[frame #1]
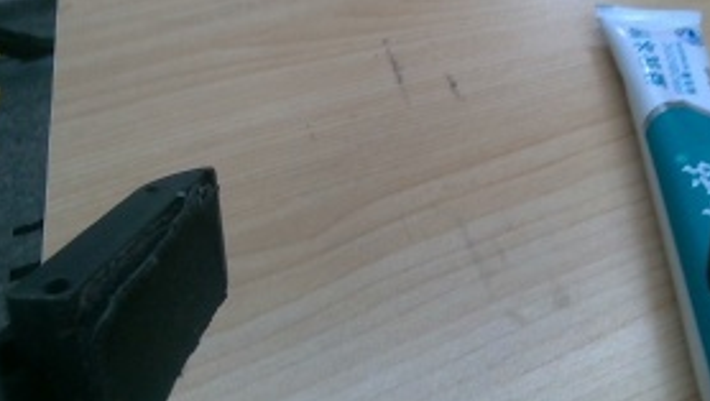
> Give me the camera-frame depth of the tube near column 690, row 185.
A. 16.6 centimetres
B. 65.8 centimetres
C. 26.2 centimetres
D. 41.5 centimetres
A
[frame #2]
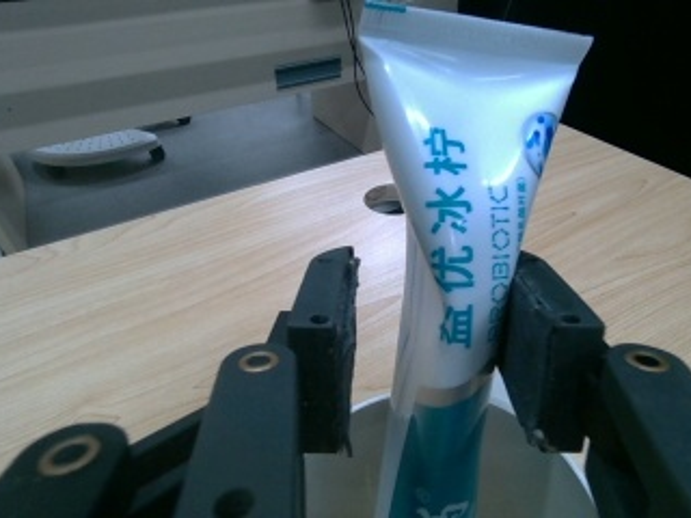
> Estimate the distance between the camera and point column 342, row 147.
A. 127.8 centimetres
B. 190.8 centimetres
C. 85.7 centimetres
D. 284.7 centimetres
B
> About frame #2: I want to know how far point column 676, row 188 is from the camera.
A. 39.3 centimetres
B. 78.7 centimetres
A
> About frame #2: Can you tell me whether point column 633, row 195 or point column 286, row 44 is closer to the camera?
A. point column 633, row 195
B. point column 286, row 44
A
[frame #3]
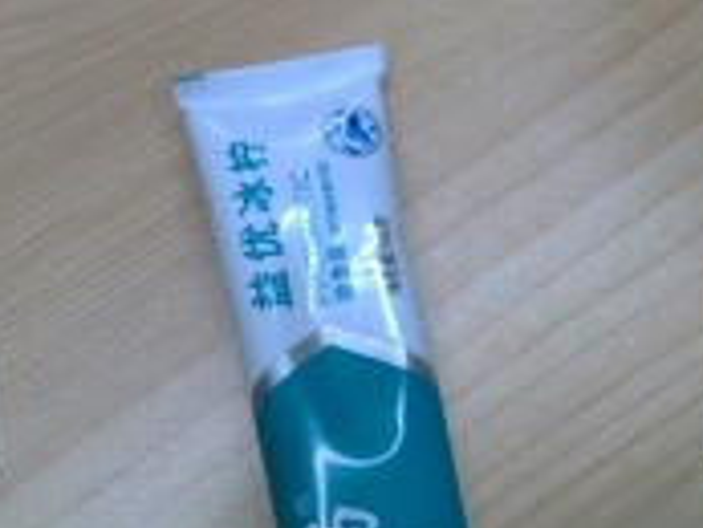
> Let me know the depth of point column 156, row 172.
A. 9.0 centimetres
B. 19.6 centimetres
B
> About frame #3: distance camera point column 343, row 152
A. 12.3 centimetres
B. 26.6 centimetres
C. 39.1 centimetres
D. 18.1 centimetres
D
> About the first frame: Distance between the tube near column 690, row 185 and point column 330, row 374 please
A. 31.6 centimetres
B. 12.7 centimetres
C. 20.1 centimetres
B
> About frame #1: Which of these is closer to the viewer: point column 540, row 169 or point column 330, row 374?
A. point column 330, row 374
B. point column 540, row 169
A
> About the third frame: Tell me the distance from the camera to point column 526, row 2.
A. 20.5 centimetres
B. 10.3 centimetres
A
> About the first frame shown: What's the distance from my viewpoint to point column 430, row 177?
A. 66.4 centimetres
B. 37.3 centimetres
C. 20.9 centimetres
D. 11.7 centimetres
C
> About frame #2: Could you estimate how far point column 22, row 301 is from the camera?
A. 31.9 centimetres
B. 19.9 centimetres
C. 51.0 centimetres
A
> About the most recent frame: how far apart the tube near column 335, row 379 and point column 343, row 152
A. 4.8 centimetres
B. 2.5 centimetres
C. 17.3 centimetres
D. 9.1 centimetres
A
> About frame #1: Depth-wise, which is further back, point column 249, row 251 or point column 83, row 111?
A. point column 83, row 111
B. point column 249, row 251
A
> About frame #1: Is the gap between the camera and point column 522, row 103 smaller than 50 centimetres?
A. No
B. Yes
B
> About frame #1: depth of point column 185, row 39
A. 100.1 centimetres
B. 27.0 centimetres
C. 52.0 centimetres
B
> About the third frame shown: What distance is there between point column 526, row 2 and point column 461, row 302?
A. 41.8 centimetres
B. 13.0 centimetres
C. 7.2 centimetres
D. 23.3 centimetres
C
